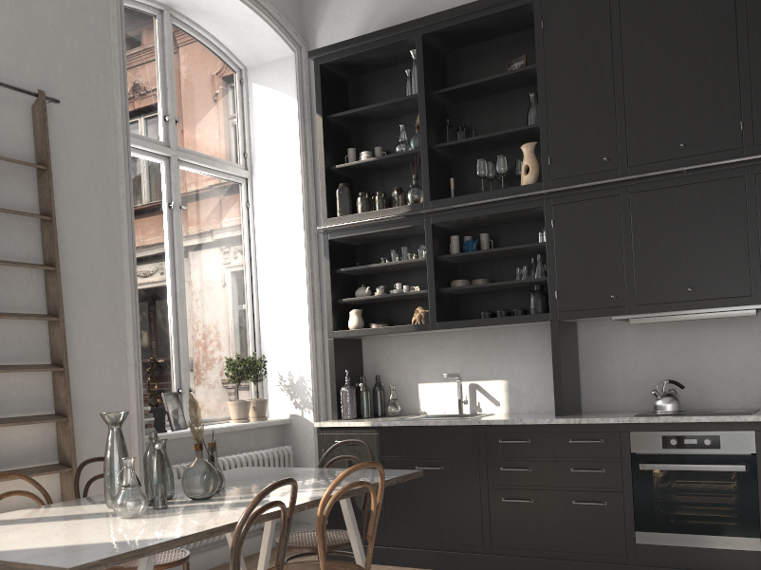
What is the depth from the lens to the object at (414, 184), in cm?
566.7
